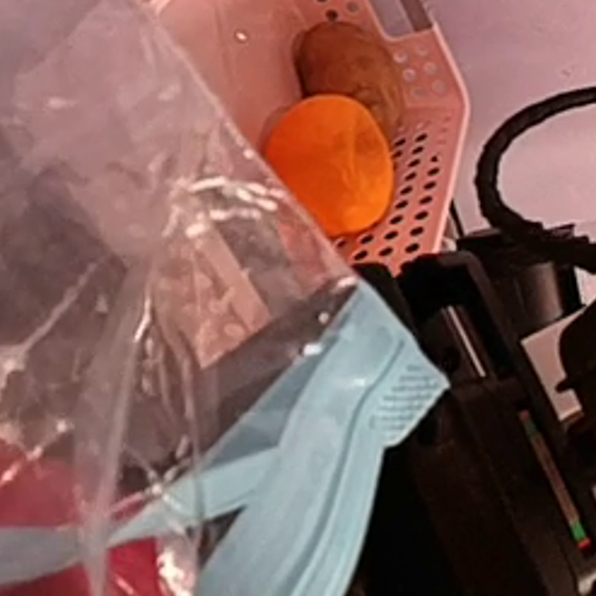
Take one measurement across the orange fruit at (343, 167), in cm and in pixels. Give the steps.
Real span: about 7.8 cm
Opposite edges: (292, 106), (382, 214)
Span in the image = sqrt((382 - 292)^2 + (214 - 106)^2) = 141 px
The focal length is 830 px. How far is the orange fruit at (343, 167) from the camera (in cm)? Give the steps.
Distance from the camera = focal length * real span / span in the image = 830 * 7.8 / 141 = 45.9 cm
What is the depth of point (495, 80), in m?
0.66
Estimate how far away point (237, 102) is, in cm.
45.7
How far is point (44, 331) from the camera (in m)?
0.26
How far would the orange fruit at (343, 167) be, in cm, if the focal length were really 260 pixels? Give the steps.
Distance from the camera = focal length * real span / span in the image = 260 * 7.8 / 141 = 14.4 cm
